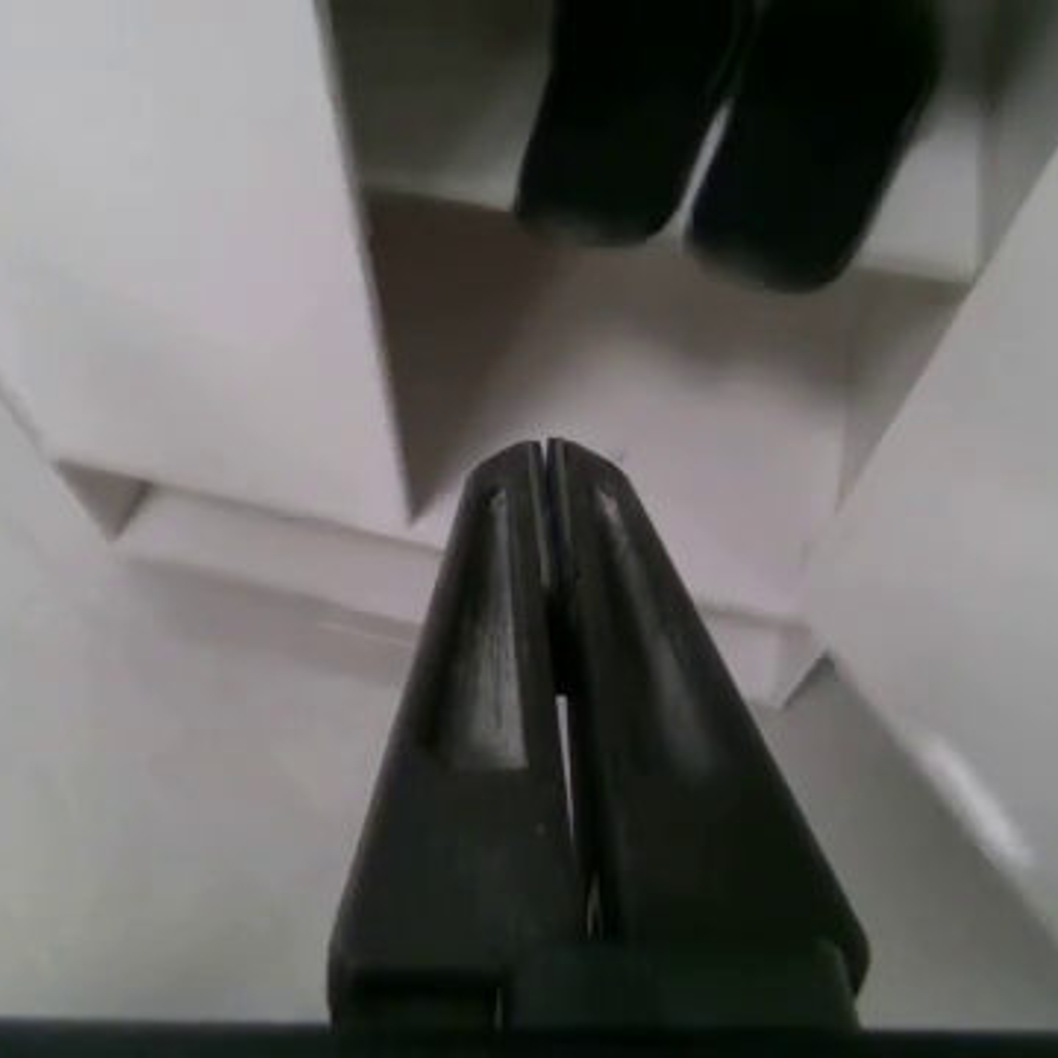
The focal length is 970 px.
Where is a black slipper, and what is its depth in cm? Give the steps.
Position in the image: (648, 54)
Opposite edges: (545, 96), (706, 129)
Size in pixels = sqrt((706 - 545)^2 + (129 - 96)^2) = 164 px
True size ≈ 8.6 cm
Depth = focal length * true size / size in pixels = 970 * 8.6 / 164 = 50.9 cm
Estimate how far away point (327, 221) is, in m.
0.44
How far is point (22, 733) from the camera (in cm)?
80.0
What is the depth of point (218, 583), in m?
0.85
